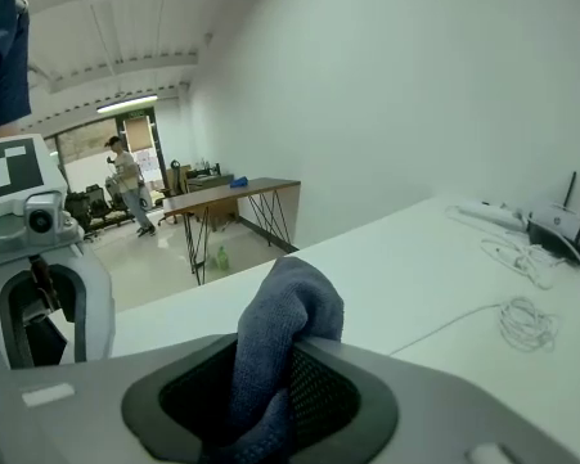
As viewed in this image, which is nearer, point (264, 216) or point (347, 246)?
point (347, 246)

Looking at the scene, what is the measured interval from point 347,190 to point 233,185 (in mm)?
905

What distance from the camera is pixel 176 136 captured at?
365.9cm

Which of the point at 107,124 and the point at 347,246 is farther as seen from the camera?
the point at 107,124

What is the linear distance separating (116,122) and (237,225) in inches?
151.10

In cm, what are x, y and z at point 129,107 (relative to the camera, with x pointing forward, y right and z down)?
(304.3, -344.7, -284.5)

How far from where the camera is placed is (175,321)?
244mm

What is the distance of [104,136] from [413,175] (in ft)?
17.279

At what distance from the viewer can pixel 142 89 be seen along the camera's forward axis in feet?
9.464

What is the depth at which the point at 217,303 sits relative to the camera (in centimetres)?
28.2

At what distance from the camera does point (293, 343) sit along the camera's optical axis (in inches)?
3.71

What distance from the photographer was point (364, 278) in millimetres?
318

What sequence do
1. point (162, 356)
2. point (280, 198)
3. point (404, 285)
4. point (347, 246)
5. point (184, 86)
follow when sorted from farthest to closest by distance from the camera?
point (184, 86) → point (280, 198) → point (347, 246) → point (404, 285) → point (162, 356)

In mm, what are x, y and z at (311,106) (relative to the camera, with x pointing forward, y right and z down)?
(1128, 153, -797)

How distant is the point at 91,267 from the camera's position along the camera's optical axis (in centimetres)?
9.8

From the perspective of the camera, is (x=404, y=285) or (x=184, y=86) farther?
(x=184, y=86)

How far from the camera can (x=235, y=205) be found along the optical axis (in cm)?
272.3

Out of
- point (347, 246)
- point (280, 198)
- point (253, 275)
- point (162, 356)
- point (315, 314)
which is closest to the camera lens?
point (162, 356)

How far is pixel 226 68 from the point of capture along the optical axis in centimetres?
178.5

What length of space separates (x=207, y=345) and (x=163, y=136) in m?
4.902

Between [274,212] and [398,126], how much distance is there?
1.286 metres

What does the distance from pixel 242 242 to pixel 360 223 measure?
145.7 cm

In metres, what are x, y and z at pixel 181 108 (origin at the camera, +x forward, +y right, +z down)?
(3.532, -2.315, -2.789)
